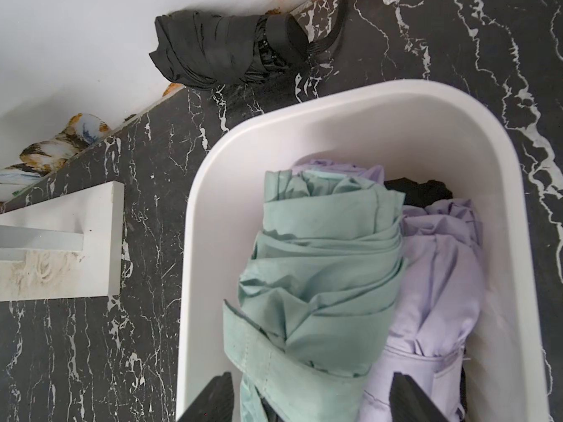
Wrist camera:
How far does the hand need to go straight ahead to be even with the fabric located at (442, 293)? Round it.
The forward distance from the fingertips along the approach axis to the fabric located at (442, 293) is 4 centimeters.
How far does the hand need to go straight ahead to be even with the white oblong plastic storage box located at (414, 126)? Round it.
The forward distance from the fingertips along the approach axis to the white oblong plastic storage box located at (414, 126) is 9 centimeters.
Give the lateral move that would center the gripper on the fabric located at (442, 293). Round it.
The left/right displacement of the fabric located at (442, 293) relative to the tool tip is 6 centimeters right.
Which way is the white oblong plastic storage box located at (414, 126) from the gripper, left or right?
Relative to my fingers, the white oblong plastic storage box located at (414, 126) is on my right.
